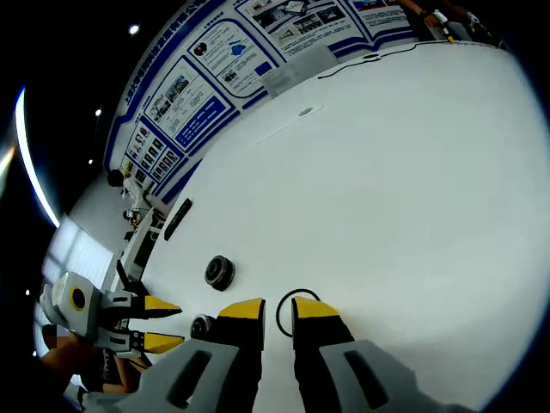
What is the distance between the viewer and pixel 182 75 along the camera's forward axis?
1557 millimetres

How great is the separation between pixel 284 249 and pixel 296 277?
1.55 inches

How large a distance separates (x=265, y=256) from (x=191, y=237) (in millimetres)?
259

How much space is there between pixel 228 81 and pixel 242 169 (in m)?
2.000

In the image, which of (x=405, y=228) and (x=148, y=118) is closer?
(x=405, y=228)

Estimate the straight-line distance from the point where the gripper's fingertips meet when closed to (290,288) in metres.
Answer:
0.033

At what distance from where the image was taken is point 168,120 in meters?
2.053

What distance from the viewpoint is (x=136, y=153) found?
8.122ft

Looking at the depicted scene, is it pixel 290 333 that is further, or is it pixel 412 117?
pixel 412 117

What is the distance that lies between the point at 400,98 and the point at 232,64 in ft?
6.933

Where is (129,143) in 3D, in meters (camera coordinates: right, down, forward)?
(-2.707, -1.268, 2.290)

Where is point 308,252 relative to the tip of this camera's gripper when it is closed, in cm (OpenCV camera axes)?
(2.4, -2.4, 4.4)

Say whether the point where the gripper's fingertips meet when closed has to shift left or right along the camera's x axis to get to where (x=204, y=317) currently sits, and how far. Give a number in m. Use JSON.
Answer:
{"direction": "left", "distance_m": 0.090}

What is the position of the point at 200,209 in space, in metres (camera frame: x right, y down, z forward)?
(-0.206, -0.010, 0.451)

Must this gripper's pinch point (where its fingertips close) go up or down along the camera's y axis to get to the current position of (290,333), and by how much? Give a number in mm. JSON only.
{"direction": "down", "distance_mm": 38}

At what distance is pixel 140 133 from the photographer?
217.6 centimetres

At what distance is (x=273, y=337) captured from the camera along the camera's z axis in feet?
0.437

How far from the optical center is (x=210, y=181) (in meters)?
0.552

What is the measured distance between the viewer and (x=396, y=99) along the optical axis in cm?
22.3

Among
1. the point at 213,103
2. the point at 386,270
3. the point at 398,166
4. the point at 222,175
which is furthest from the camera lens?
the point at 213,103

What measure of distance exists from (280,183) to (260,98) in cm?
210.4

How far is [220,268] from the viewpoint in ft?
0.688

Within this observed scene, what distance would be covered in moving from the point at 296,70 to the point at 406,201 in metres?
0.997

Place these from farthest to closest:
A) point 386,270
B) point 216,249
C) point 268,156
point 268,156 > point 216,249 > point 386,270

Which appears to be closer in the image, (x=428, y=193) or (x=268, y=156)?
(x=428, y=193)

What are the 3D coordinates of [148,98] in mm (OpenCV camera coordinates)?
(-1892, -1664, 1733)

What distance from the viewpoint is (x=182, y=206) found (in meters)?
0.548
